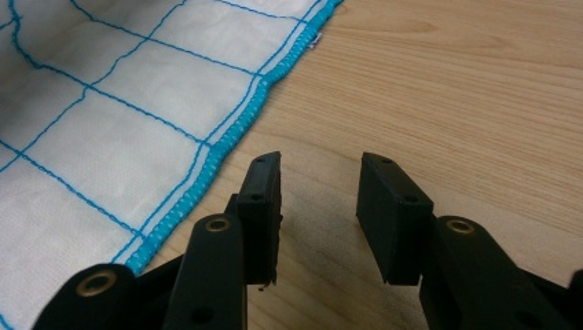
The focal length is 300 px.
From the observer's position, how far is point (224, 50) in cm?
16.8

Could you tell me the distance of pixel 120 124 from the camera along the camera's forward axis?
0.147m

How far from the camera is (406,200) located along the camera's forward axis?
0.067 meters

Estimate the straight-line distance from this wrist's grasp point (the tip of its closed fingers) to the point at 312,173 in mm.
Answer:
12

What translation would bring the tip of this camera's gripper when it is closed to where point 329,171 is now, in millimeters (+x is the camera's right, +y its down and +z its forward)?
(7, -4, 12)

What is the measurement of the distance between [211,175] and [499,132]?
124mm

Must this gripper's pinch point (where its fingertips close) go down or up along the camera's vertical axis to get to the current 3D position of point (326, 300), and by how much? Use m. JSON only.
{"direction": "down", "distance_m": 0.039}

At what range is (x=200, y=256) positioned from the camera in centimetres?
6.0

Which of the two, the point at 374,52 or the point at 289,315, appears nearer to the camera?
the point at 289,315

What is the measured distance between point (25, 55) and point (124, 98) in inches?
3.44

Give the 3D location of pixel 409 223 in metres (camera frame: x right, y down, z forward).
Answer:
(0.025, 0.013, 0.064)

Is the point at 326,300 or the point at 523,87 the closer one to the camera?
the point at 326,300

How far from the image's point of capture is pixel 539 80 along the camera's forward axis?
13.8 cm

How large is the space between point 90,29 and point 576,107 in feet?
0.879

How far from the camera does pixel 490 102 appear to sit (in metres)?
0.134

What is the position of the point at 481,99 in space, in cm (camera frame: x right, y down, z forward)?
(8.7, -3.0, 13.5)

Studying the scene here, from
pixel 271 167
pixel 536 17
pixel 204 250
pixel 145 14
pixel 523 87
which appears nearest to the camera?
pixel 204 250

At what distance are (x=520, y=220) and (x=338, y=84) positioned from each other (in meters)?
0.093

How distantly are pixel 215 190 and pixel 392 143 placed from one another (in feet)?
0.255

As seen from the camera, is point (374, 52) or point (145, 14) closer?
point (374, 52)

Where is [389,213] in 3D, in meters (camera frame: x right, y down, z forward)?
(0.023, 0.011, 0.068)

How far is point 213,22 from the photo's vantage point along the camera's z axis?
0.182m

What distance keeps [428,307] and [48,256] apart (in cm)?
13.4

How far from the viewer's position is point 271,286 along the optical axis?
4.09 inches

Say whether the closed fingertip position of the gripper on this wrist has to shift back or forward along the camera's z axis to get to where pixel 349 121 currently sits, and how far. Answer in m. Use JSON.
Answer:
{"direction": "forward", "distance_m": 0.024}

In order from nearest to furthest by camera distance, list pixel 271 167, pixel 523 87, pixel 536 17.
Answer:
pixel 271 167 < pixel 523 87 < pixel 536 17

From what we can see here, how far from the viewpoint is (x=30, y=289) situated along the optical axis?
0.108 m
